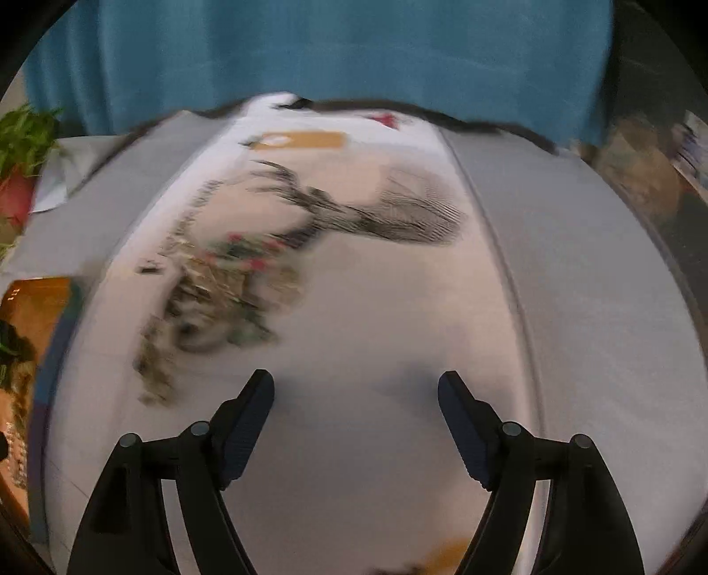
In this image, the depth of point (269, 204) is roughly 20.2 centimetres.
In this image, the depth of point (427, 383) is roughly 12.6 centimetres.
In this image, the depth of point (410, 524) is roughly 8.6 centimetres.
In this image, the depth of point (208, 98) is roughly 31.3 centimetres.
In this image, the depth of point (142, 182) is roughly 24.2 centimetres.
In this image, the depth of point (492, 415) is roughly 7.7 centimetres.
